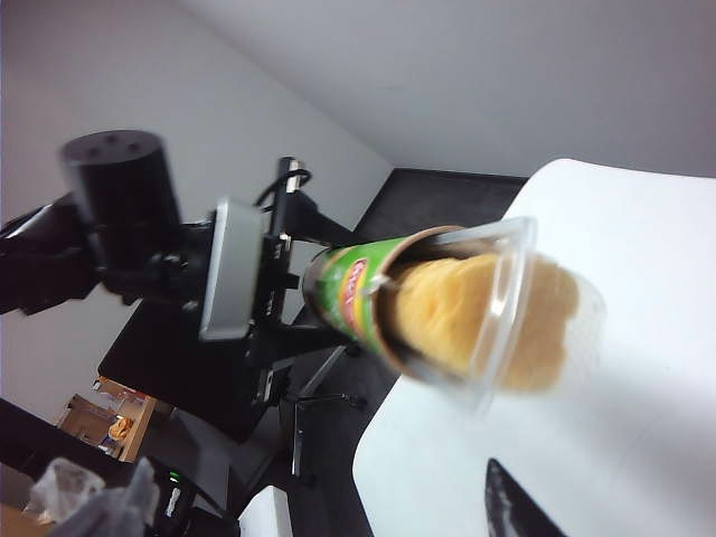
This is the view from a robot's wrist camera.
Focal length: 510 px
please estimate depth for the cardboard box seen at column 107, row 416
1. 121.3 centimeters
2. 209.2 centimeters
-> 2
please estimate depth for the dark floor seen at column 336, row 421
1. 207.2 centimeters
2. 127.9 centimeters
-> 1
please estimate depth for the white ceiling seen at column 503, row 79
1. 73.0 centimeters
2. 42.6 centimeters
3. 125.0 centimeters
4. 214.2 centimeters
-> 3
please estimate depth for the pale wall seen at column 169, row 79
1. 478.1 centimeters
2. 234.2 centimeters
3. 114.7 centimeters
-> 2
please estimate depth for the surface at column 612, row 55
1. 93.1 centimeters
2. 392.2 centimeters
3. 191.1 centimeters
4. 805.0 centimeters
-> 1
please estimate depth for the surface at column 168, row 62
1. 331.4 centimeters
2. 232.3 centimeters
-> 2
